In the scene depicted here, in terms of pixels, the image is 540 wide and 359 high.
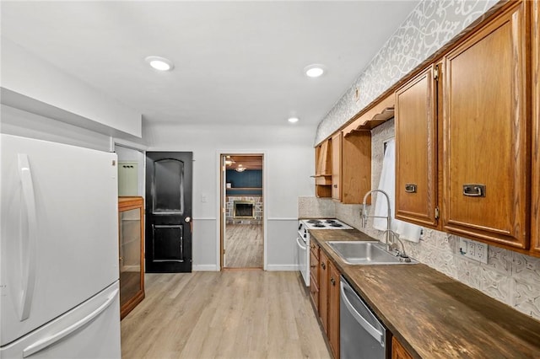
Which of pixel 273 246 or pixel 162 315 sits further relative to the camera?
pixel 273 246

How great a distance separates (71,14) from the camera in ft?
4.49

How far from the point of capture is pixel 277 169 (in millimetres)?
4293

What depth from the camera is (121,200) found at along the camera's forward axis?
274 centimetres

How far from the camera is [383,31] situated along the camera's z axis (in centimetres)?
152

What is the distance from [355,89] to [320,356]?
241cm

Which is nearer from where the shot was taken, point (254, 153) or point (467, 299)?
point (467, 299)

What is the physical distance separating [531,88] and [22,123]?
312 centimetres

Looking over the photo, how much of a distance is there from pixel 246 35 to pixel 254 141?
2.71 metres

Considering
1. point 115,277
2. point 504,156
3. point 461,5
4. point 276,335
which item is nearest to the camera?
point 504,156

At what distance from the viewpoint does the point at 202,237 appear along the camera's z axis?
14.0ft

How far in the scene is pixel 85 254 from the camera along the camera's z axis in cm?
149

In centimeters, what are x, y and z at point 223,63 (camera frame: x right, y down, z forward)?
(-37, -92, 191)

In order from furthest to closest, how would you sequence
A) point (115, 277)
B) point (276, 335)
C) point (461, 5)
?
point (276, 335), point (115, 277), point (461, 5)

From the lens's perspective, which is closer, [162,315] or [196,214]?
[162,315]

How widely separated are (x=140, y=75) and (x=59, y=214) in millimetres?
1384

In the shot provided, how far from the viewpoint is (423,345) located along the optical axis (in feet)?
2.95

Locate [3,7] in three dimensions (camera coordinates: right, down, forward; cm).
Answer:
(-144, -93, 131)

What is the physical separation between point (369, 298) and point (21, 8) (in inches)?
96.2

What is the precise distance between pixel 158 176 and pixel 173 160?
1.24 ft

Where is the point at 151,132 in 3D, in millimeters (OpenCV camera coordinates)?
(-2010, -794, 4113)

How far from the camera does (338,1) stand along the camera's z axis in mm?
1257

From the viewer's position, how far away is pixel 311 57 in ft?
5.99
